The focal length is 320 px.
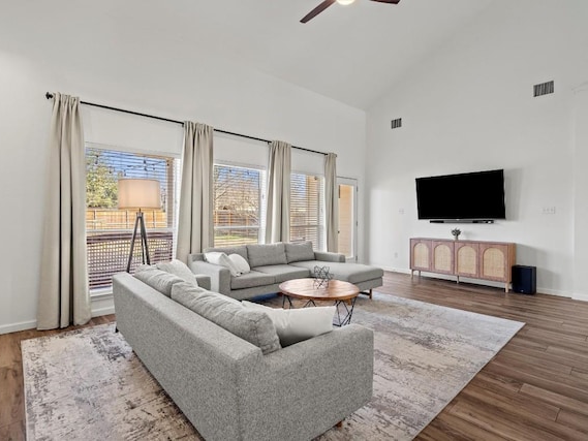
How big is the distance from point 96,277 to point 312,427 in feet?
11.9

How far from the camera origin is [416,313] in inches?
166

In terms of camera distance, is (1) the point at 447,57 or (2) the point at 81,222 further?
(1) the point at 447,57

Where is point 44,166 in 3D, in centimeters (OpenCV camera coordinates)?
(-286, -62, 357)

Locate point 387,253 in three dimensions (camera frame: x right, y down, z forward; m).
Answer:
(2.14, 0.77, 7.51)

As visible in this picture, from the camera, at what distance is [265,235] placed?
5.83m

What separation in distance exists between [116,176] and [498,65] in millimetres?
6662

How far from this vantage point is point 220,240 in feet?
17.4

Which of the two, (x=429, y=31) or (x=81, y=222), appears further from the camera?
(x=429, y=31)

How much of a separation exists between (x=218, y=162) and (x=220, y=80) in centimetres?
133

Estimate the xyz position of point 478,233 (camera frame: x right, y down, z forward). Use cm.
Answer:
(346, 25, 615)

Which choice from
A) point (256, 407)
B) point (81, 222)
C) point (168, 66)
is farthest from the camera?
point (168, 66)

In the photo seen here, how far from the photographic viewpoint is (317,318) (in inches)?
69.0

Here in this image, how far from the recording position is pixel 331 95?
6.95m

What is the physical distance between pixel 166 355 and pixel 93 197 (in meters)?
2.98

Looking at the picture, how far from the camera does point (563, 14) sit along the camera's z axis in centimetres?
527

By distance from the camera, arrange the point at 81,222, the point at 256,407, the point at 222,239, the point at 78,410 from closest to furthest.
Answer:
1. the point at 256,407
2. the point at 78,410
3. the point at 81,222
4. the point at 222,239

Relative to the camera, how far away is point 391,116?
24.5ft

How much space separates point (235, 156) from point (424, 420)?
4453mm

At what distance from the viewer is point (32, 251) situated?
3.52 m

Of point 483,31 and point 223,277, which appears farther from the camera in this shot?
point 483,31

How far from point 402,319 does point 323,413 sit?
2.57 metres

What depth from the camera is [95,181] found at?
4006mm
